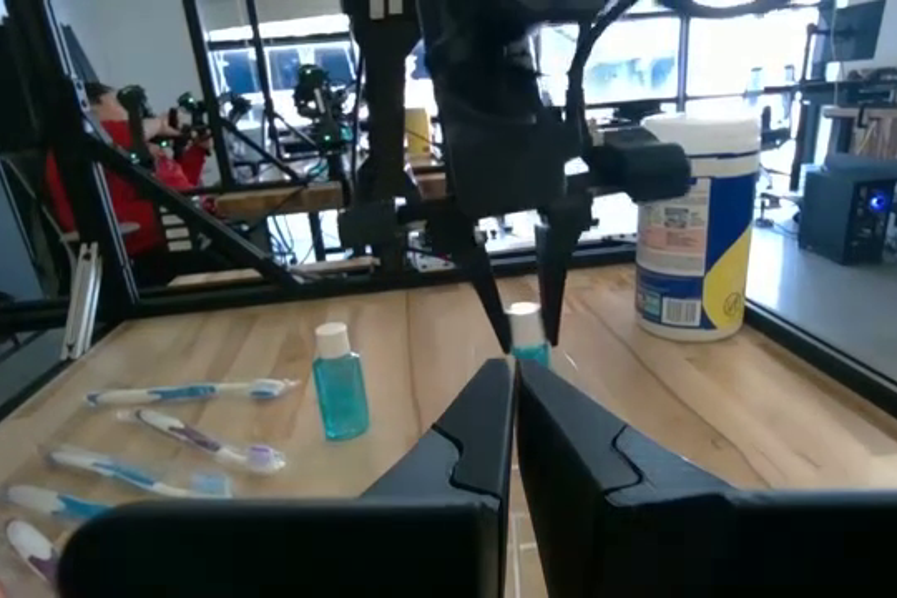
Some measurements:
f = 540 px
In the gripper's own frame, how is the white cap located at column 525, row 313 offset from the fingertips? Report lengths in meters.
Shift 0.020 m right, 0.060 m down and 0.182 m forward.

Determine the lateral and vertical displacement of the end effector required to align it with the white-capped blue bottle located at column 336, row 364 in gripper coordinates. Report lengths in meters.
You'd move 0.109 m left and 0.133 m down.

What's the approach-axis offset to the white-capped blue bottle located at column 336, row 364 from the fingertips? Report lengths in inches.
Around 10.2 in forward.

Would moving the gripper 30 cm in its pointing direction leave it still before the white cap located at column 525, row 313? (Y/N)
N

